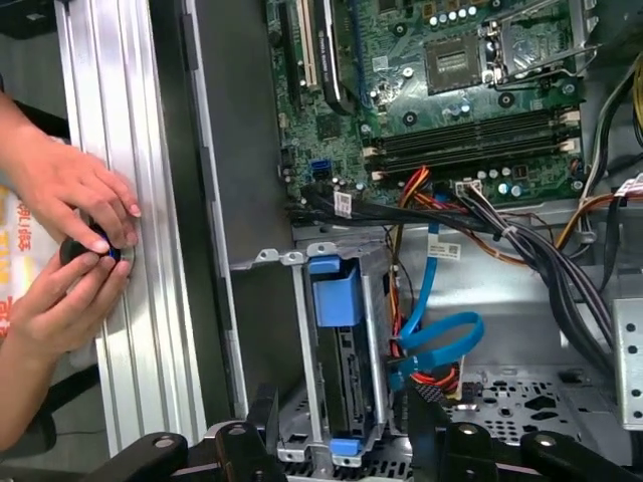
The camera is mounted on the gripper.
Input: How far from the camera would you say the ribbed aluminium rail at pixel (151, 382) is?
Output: 18.9 inches, roughly.
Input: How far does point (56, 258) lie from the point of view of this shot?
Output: The camera is 17.3 inches from point (56, 258).
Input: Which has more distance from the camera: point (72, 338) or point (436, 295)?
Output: Point (72, 338) is farther.
